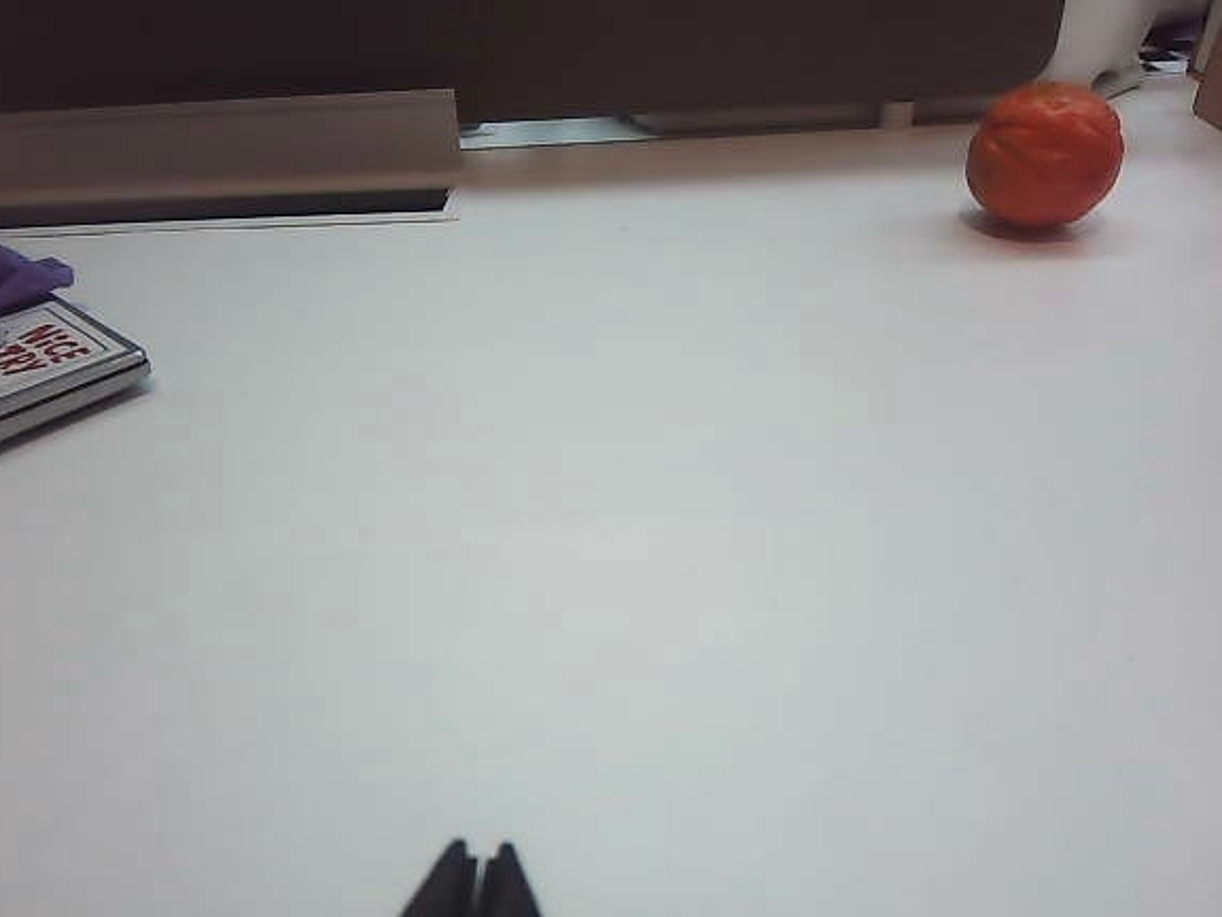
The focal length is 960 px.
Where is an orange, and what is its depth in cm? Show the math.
Pixel: (1044, 153)
Endpoints: (1045, 83), (1045, 226)
Span in pixels = 226 - 83 = 143 px
Physical span ~ 7.3 cm
Depth = focal length * physical span / span in pixels = 960 * 7.3 / 143 = 49.0 cm
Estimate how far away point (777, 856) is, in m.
0.236
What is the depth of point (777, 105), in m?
0.719
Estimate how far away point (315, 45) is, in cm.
70.4
